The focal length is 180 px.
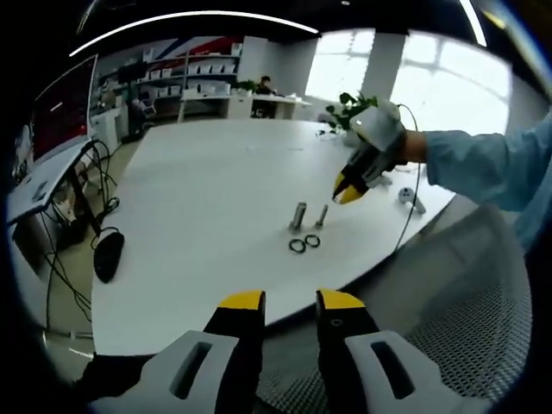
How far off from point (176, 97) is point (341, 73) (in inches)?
164.82

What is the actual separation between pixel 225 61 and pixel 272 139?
498.7 centimetres

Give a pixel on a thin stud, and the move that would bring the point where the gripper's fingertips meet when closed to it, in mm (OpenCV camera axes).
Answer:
[323,215], offset (82, -39, 267)

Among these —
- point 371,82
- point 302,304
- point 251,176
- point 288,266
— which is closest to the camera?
point 302,304

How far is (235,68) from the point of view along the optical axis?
12.676 feet

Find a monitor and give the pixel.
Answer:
(60, 103)

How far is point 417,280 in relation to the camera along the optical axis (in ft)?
1.085

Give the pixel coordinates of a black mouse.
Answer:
[107, 256]

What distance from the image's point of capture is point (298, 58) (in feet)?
12.332

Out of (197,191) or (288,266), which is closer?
(288,266)

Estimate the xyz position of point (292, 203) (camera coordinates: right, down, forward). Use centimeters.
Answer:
(1.4, -1.7, 46.0)

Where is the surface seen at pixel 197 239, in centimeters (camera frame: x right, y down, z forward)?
(-17.4, 5.7, 31.8)

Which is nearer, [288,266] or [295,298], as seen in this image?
[295,298]

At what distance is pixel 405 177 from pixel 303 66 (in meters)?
4.628

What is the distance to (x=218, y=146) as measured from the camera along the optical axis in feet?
2.224

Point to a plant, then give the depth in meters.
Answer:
(345, 112), 0.969 meters

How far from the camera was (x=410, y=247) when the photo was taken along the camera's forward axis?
41.5 cm

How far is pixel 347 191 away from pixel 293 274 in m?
0.178

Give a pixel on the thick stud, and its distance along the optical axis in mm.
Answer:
[298,215], 361 mm

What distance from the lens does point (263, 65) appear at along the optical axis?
408.6cm

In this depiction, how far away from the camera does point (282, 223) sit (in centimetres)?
39.7

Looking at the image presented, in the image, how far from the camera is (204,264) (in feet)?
0.923
